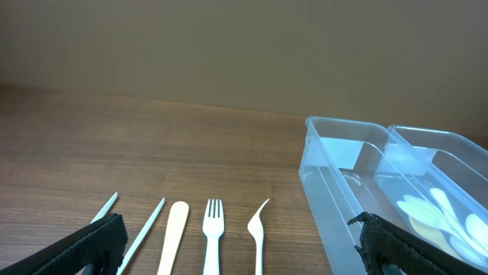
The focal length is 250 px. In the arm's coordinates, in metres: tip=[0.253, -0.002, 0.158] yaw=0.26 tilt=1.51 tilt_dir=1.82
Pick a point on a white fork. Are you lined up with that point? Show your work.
White fork: at (214, 212)
Going straight down, the gripper lands: below the image
Offset right in the image ≈ -0.015 m
Offset up in the image ≈ 0.164 m
Image right, in the arm's axes = (cos(yaw), sin(yaw)) = (cos(0.26), sin(0.26)) = (0.966, 0.257)
Image up, in the arm's axes = (-sin(yaw), cos(yaw)) = (-0.257, 0.966)
Move = offset right × image right + offset up × image up = -0.015 × (0.966, 0.257) + 0.164 × (-0.257, 0.966) = (-0.057, 0.155) m
New position = tip + move = (0.253, -0.002) + (-0.057, 0.155) = (0.196, 0.153) m
Length of the move = √((-0.057)² + 0.155²) = 0.165 m
Lined up (within 0.02 m)? 0.165 ≥ 0.02, so no
